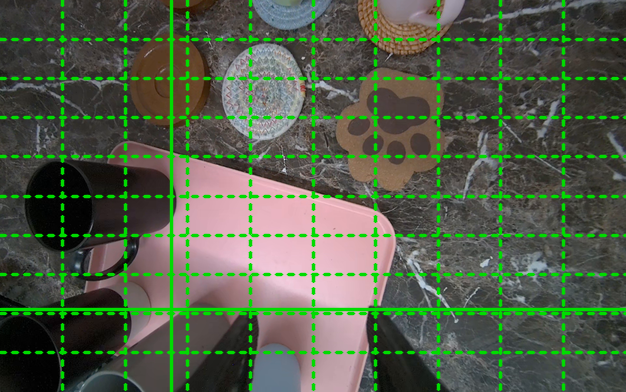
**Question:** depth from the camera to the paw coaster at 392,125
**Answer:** 24.3 cm

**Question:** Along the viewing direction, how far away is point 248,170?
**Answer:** 27.8 cm

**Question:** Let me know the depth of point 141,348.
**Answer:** 20.2 cm

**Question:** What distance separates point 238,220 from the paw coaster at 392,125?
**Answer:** 21.2 cm

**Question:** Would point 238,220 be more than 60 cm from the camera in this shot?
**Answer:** No

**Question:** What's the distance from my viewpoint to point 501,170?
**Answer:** 23.4 cm

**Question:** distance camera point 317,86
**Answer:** 26.3 cm

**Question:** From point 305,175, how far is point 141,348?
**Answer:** 22.4 cm

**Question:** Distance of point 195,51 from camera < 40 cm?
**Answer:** Yes

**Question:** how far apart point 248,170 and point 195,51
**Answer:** 15.3 cm

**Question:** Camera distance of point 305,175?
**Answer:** 26.7 cm

